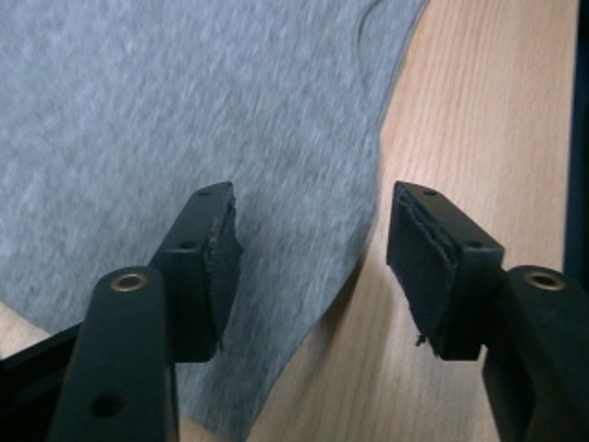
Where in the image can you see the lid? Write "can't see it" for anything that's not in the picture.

can't see it

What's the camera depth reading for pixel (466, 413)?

Its depth is about 10.8 cm.

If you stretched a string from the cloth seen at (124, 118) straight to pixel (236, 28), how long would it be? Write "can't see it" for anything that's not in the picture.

Estimated: 5.1 cm.

